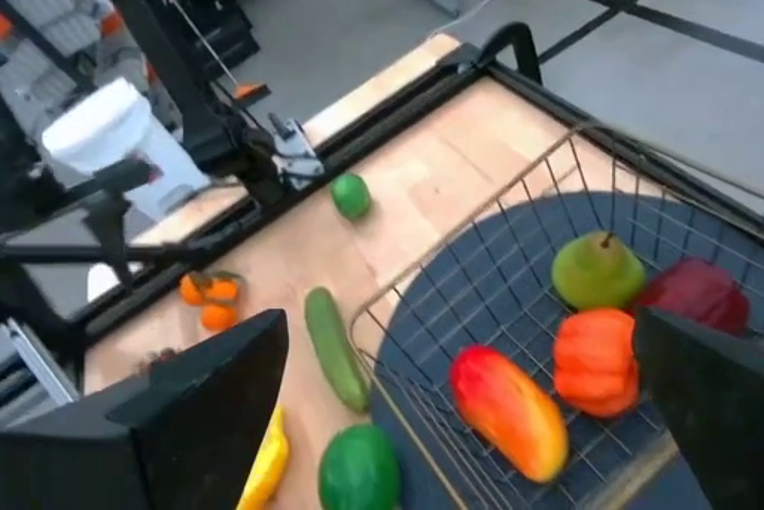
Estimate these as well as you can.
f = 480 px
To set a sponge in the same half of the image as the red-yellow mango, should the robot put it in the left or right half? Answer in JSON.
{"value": "right"}
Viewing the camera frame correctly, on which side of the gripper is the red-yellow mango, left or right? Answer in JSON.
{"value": "right"}
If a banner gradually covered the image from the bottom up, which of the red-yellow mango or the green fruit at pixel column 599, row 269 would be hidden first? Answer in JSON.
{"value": "the red-yellow mango"}
